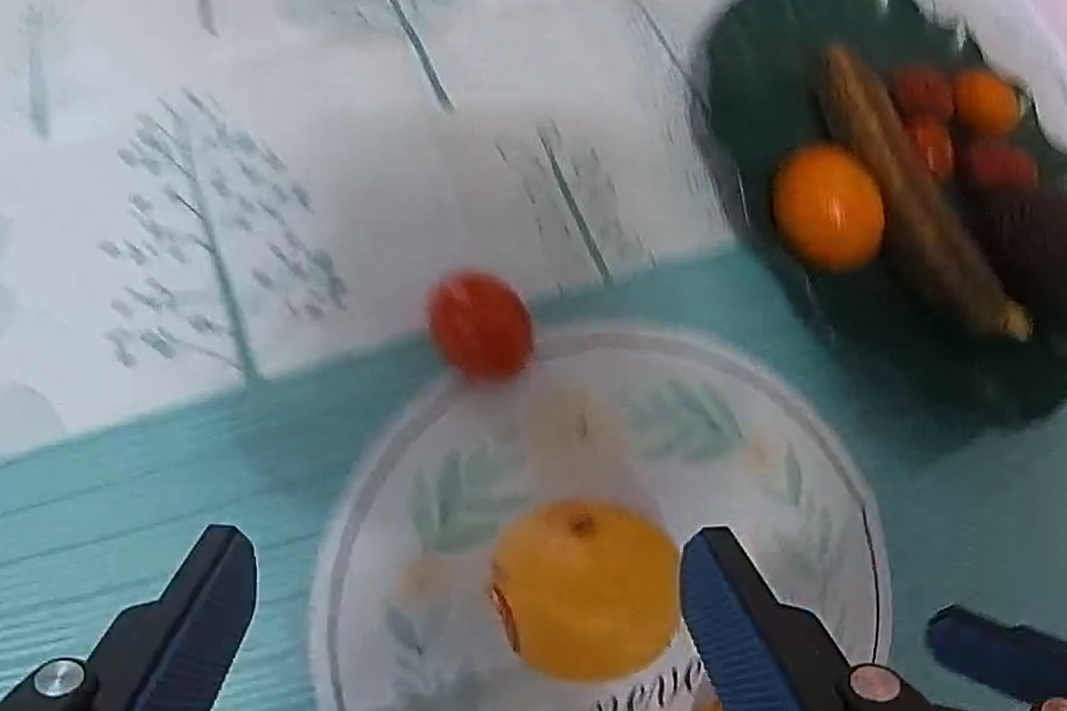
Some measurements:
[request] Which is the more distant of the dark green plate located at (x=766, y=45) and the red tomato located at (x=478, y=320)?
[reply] The dark green plate is further.
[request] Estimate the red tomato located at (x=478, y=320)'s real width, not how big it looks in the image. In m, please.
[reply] Just about 0.032 m.
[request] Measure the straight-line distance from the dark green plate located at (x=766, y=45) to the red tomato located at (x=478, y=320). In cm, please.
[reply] Looks like 19.5 cm.
